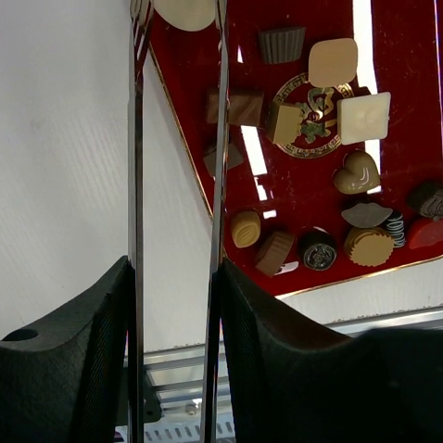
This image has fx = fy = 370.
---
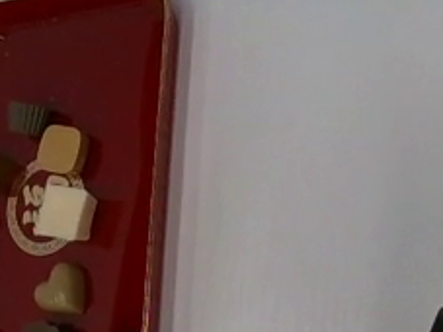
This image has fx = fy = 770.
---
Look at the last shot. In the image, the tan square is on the left.
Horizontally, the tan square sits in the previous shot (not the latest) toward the right.
